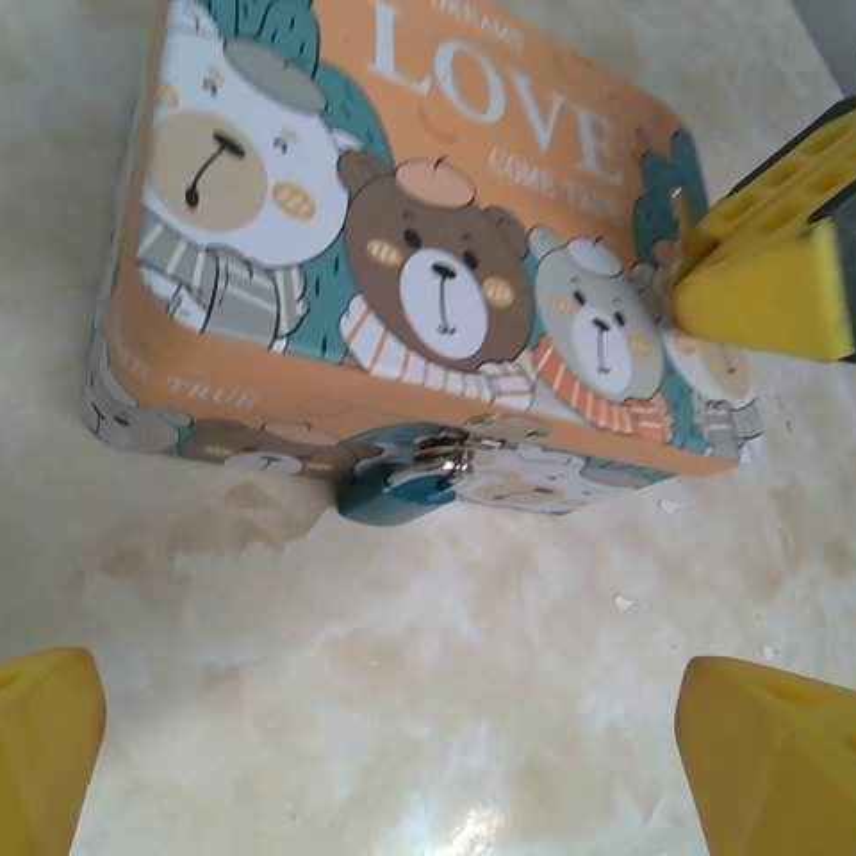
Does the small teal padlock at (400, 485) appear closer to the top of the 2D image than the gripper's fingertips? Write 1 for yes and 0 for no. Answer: 1
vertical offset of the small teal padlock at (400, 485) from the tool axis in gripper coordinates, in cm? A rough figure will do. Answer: down: 2 cm
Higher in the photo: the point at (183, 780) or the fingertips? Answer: the fingertips
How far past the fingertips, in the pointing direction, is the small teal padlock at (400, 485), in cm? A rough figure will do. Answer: 9 cm
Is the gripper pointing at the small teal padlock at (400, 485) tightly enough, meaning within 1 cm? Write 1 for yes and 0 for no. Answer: 0
